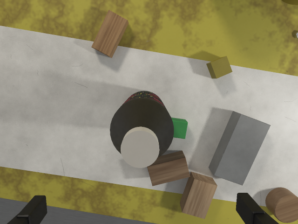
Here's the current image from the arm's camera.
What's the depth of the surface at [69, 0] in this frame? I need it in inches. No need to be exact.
13

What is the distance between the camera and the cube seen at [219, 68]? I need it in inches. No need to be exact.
13

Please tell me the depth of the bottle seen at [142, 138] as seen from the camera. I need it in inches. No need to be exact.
7

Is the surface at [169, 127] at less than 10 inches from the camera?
yes

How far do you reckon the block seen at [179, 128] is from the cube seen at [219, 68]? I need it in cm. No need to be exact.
11

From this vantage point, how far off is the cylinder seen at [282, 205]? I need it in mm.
351

